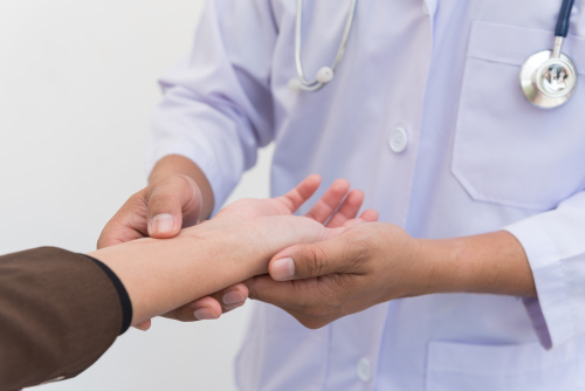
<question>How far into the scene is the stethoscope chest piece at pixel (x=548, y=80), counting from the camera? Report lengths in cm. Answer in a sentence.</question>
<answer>The z-distance from the camera to the stethoscope chest piece at pixel (x=548, y=80) is 59.3 cm.</answer>
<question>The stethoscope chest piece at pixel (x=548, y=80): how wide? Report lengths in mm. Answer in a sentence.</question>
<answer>The breadth of the stethoscope chest piece at pixel (x=548, y=80) is about 45 mm.</answer>
